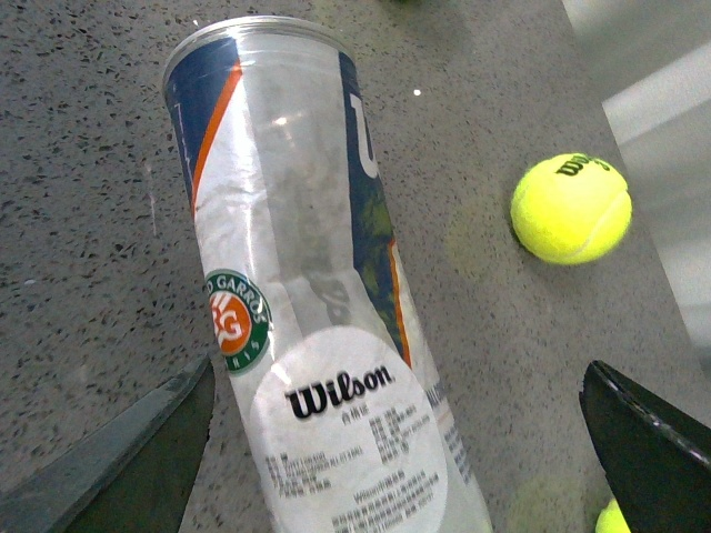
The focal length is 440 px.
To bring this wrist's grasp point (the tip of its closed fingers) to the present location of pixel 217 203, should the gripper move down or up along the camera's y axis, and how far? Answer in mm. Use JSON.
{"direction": "up", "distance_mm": 40}

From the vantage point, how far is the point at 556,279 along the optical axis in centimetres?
30.3

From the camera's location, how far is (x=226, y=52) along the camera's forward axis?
11.8cm

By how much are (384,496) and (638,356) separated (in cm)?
30.4

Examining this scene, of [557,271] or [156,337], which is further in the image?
[557,271]

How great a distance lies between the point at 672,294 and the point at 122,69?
44.0 cm

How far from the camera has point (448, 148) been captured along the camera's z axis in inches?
11.05

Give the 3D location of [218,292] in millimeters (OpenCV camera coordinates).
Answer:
(-36, 5, 114)

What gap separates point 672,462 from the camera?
75mm

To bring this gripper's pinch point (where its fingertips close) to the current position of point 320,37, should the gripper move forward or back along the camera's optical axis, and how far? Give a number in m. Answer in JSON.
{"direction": "forward", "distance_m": 0.028}

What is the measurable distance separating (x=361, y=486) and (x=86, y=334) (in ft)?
0.37

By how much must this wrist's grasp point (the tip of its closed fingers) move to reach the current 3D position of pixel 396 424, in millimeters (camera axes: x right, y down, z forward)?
(2, 17, 13)

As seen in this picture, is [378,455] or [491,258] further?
[491,258]

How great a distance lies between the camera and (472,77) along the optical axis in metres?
0.31

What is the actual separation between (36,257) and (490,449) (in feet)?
0.75

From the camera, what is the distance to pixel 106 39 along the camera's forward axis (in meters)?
0.19

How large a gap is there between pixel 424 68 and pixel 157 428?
279mm

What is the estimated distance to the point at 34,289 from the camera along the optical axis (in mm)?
152

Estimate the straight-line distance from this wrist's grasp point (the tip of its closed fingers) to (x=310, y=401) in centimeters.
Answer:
2.1

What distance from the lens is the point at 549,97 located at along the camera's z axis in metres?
0.36

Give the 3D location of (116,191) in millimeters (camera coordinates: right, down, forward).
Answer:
(-94, -32, 172)

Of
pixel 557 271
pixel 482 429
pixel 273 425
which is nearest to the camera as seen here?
pixel 273 425

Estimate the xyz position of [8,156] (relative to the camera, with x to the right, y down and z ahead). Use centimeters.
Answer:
(-12.5, -4.2, 15.7)

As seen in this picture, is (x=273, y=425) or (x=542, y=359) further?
(x=542, y=359)

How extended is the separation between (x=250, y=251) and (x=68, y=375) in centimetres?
9.2

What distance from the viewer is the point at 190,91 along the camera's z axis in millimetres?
121

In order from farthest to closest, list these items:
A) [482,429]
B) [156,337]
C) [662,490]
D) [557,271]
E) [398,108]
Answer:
1. [557,271]
2. [398,108]
3. [482,429]
4. [156,337]
5. [662,490]
